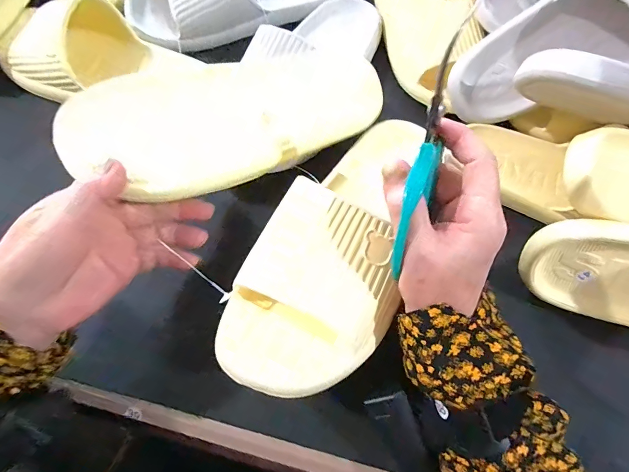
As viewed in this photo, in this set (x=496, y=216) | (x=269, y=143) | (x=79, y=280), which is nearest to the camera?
(x=496, y=216)

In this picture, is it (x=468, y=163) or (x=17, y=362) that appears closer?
(x=468, y=163)

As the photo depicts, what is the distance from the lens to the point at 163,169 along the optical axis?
10.76 inches

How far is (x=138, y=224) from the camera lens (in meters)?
0.283

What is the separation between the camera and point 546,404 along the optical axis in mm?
232

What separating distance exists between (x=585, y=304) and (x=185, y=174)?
13.55 inches

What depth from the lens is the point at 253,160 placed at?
0.284m

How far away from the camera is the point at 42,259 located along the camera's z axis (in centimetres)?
23.0

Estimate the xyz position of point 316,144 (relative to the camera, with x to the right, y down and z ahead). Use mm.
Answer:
(2, -77, 305)

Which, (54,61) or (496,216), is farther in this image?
(54,61)

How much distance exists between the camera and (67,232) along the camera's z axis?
23.9 cm

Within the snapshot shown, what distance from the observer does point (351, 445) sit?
29.0 cm

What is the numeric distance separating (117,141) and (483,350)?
274 mm

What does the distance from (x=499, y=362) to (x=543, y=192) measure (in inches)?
8.76

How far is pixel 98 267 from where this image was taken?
26.4 cm

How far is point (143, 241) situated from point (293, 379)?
0.506 feet

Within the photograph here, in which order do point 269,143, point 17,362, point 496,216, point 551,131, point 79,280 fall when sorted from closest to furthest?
point 496,216
point 17,362
point 79,280
point 269,143
point 551,131

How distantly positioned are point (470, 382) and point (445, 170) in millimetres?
128

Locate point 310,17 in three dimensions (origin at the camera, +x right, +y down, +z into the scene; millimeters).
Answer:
(-3, -264, 440)

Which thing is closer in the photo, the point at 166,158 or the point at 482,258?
the point at 482,258

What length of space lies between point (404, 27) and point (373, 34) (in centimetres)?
9.7

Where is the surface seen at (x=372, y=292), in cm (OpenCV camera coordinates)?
(3.9, 3.6, 23.7)

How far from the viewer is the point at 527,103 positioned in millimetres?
358
